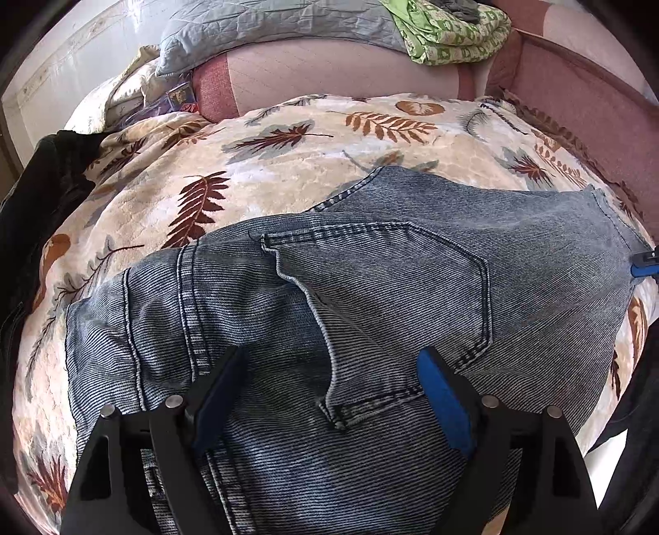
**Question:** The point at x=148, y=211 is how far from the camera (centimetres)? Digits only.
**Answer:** 22

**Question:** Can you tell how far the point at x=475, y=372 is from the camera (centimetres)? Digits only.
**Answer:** 11

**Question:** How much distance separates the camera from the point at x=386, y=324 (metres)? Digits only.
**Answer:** 0.12

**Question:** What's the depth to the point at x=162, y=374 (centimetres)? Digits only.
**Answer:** 9

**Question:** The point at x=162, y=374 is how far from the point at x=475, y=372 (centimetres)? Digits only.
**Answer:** 15

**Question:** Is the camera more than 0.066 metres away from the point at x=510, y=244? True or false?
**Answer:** True.

